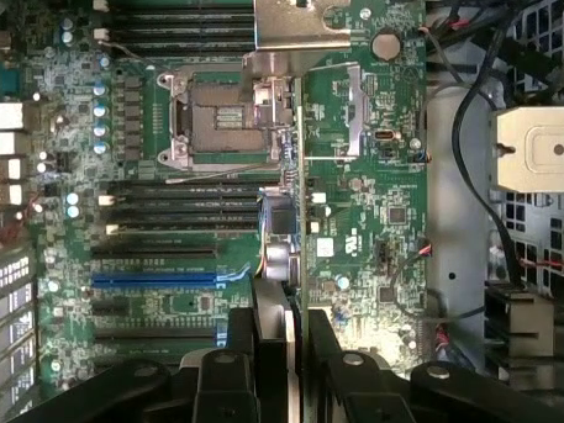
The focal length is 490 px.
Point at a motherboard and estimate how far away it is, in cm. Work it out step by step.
Location: (188, 176)
Edge pixels: (31, 196), (424, 181)
Size in the image = sqrt((424 - 31)^2 + (196 - 181)^2) = 393 px
Real size: about 27.8 cm
Depth = focal length * real size / size in the image = 490 * 27.8 / 393 = 34.7 cm
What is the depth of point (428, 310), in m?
0.360
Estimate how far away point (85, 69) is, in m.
0.348
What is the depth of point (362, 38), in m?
0.346
